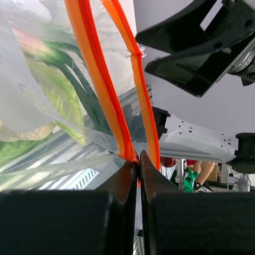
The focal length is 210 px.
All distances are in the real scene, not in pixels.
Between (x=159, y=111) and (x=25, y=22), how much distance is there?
1.079 ft

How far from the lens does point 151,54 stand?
0.765 metres

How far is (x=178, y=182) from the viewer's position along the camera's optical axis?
143.3 cm

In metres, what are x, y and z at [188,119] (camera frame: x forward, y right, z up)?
(0.824, 0.244, 0.033)

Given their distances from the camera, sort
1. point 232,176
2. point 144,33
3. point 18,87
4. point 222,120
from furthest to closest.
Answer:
point 232,176
point 222,120
point 18,87
point 144,33

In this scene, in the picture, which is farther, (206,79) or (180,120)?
(180,120)

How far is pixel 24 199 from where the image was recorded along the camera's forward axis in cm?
3.7

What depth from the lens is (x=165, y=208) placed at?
32 mm

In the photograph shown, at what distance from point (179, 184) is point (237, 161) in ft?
3.229

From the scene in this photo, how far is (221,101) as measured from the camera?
734 millimetres

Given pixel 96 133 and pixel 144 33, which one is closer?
pixel 144 33

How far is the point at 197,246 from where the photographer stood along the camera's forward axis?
2.9 cm

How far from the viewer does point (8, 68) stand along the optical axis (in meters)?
0.313

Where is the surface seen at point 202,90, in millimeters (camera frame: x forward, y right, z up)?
(242, 89, 44)

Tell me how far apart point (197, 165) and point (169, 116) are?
1.125 m

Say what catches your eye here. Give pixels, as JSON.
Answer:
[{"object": "zipper", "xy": [101, 95]}]

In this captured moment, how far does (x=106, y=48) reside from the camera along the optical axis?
1.714 feet

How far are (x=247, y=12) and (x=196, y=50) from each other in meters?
0.065
